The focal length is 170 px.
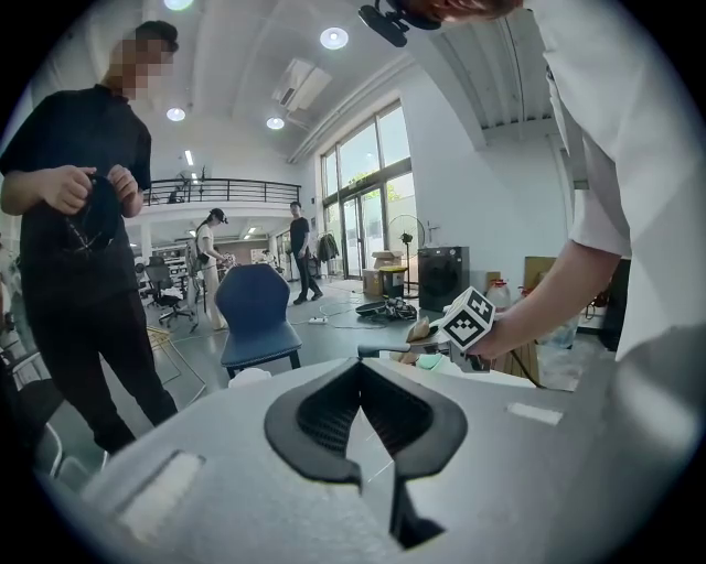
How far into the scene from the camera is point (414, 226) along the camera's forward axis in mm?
3092

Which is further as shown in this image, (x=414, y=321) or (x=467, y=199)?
(x=467, y=199)

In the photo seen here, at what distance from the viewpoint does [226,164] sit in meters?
4.112

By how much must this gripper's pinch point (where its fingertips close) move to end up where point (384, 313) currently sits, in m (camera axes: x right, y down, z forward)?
(0.357, 0.401, 1.967)

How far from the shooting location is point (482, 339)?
249 mm

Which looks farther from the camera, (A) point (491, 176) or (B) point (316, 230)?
(B) point (316, 230)

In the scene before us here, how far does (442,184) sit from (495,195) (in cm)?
87.8

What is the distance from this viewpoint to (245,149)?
14.170ft

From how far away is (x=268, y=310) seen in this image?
0.976 meters

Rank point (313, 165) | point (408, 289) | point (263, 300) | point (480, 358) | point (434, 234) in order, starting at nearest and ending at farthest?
point (480, 358), point (263, 300), point (434, 234), point (408, 289), point (313, 165)

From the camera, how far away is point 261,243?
755.6 cm

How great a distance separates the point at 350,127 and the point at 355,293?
15.679 feet

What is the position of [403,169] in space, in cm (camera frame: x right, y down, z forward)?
(100.2, -231.0, 309.6)

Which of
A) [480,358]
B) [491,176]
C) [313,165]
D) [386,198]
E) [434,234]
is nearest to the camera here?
[480,358]

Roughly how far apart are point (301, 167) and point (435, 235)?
5.995 metres

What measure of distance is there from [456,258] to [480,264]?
0.764 meters

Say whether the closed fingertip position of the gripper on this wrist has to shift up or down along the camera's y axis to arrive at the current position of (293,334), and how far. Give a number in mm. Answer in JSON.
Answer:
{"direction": "down", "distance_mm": 263}

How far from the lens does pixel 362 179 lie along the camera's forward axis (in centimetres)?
394.9

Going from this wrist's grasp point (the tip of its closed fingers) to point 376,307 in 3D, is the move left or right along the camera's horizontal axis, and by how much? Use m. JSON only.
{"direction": "right", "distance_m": 0.260}

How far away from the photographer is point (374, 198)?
3.914 meters

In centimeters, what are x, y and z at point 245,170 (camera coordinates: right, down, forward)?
(-383.4, -375.4, 457.2)

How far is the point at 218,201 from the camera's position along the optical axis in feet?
13.364

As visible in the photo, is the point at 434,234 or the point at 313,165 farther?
the point at 313,165

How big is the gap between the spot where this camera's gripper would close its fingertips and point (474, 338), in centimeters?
23.9

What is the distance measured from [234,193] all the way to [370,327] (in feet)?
19.861

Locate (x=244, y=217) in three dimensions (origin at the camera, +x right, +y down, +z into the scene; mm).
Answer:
(-3833, -2081, 4934)

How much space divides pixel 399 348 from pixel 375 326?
163.5 cm
